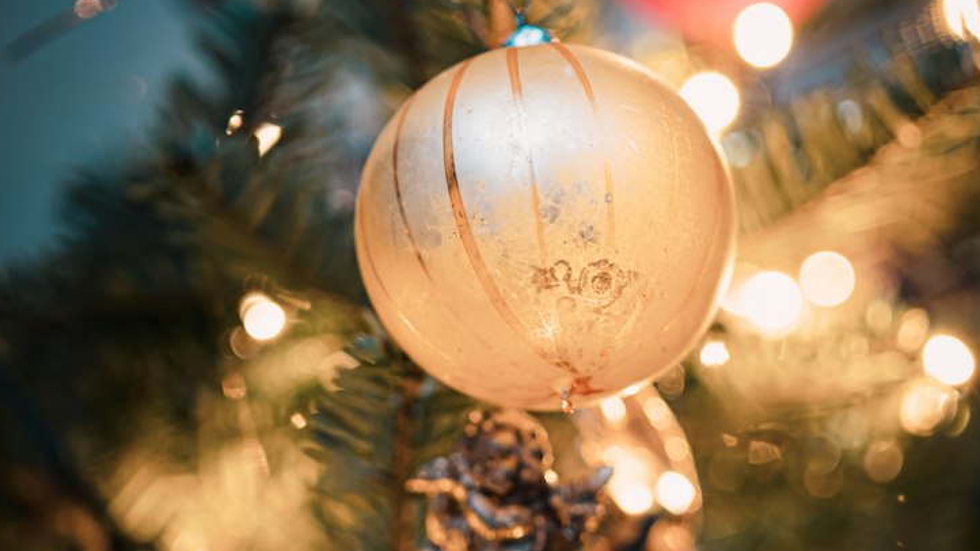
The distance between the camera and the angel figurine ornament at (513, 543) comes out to 29.5 centimetres.
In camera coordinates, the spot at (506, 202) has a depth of 26.3 centimetres.
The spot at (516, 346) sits 27.3 centimetres from the camera.
